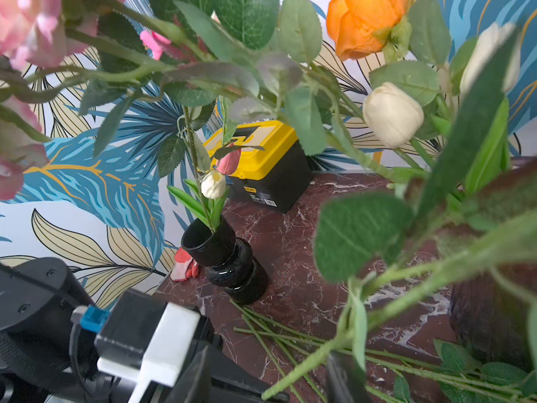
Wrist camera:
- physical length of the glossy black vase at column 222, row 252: 200mm.
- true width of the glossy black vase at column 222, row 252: 100mm.
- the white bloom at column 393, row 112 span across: 43mm.
